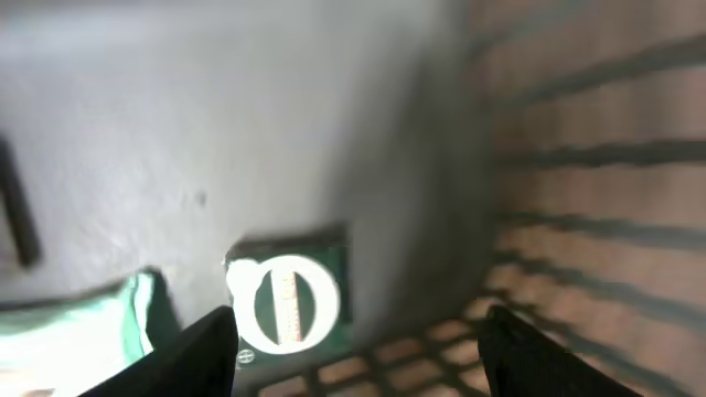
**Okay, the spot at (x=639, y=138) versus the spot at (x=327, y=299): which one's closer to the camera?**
The spot at (x=639, y=138)

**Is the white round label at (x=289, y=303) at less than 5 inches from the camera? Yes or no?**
No

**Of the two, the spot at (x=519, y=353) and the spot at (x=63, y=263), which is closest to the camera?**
The spot at (x=519, y=353)

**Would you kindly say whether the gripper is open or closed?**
The gripper is open.

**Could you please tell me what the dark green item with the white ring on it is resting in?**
In a dark grey basket

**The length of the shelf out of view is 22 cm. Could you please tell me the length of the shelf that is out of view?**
The shelf is 22 cm long.

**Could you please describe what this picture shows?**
A blurry close-up shows a gripper's two black fingers over a dark basket with lattice sides, holding a dark green item with a white ring on it and a pale green and white packet.

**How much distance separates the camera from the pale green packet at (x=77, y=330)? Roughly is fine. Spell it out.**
Seven inches

